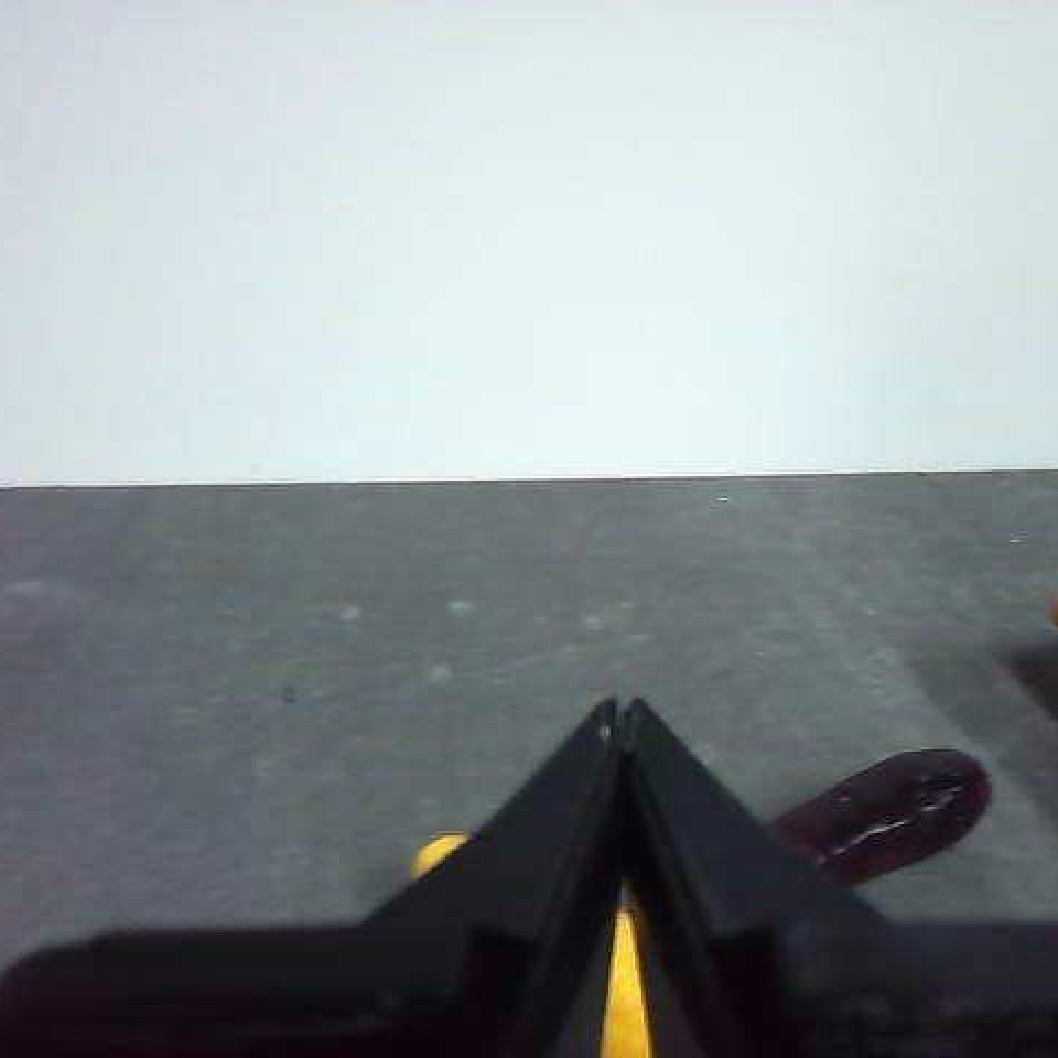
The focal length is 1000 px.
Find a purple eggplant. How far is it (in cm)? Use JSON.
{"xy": [895, 814], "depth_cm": 42.2}
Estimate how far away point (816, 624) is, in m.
0.621
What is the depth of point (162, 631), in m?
0.557
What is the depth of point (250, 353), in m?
0.705
